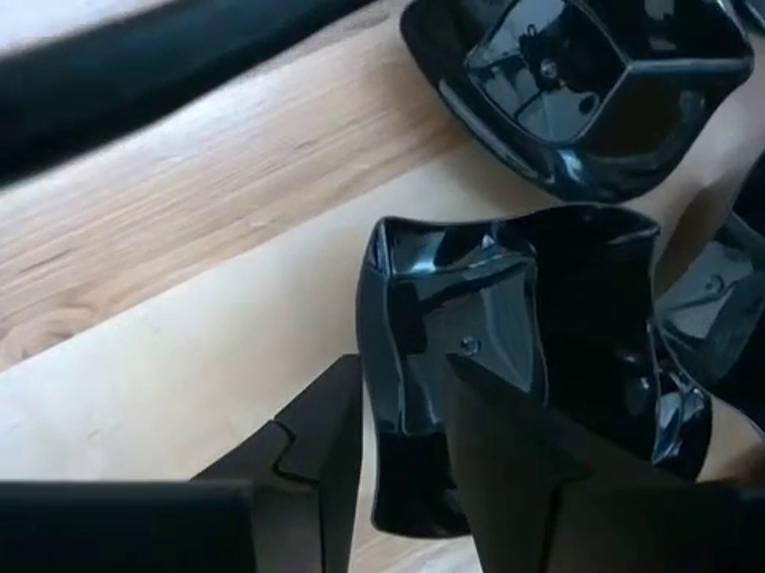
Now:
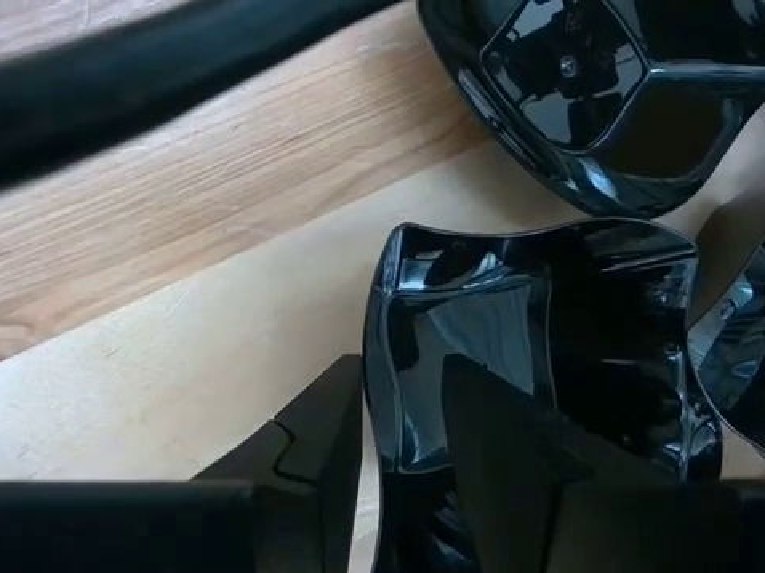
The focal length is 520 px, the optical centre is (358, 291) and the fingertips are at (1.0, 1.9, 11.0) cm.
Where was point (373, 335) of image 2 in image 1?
[372, 312]
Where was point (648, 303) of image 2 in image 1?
[622, 278]
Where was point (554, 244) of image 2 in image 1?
[533, 227]
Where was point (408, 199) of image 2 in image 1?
[405, 193]
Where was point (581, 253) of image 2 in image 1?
[557, 235]
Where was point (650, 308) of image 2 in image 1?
[624, 282]
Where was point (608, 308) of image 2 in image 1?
[586, 283]
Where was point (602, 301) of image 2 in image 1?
[584, 278]
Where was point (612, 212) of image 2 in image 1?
[583, 197]
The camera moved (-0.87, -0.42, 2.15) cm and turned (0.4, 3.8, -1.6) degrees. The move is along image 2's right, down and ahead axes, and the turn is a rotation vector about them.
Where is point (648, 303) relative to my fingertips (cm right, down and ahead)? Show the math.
Match in image 1: (622, 278)
Lens distortion: small
Without the rotation = (622, 278) rotated by (-0.4, -3.8, 1.6) degrees = (580, 289)
Disparity in x = 580 - 648 = -68 px
Pixels from centre = 580 - 358 = 222 px
Depth = (focal length * move right - pixels from centre * move ahead) / disparity = (520 * (-0.87) - 222 * 2.15) / (-68) = (-452.4 - 477.3) / (-68) = -929.7 / (-68) = 13.7 cm
Right of the camera = (x - centre x) * depth / focal length = (648 - 358) * 13.7 / 520 = 7.6 cm
Down from the camera = (y - centre y) * depth / focal length = (303 - 291) * 13.7 / 520 = 0.3 cm
Offset = (right, down, depth) - fingertips = (7.6, 0.3, 13.7) - (1.0, 1.9, 11.0) = (6.6, -1.6, 2.7) cm
Is that point where the fingertips would close? no
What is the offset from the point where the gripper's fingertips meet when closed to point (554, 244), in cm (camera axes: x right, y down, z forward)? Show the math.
Match in image 1: (533, 227)
Lens distortion: small
Without the rotation = (533, 227) rotated by (-0.4, -3.8, 1.6) degrees = (497, 236)
Disparity in x = 497 - 554 = -57 px
Pixels from centre = 497 - 358 = 139 px
Depth = (focal length * move right - pixels from centre * move ahead) / disparity = (520 * (-0.87) - 139 * 2.15) / (-57) = (-452.4 - 298.85) / (-57) = -751.25 / (-57) = 13.2 cm
Right of the camera = (x - centre x) * depth / focal length = (554 - 358) * 13.2 / 520 = 5.0 cm
Down from the camera = (y - centre y) * depth / focal length = (244 - 291) * 13.2 / 520 = -1.2 cm
Offset = (right, down, depth) - fingertips = (5.0, -1.2, 13.2) - (1.0, 1.9, 11.0) = (4.0, -3.1, 2.2) cm
Is that point where the fingertips would close? no
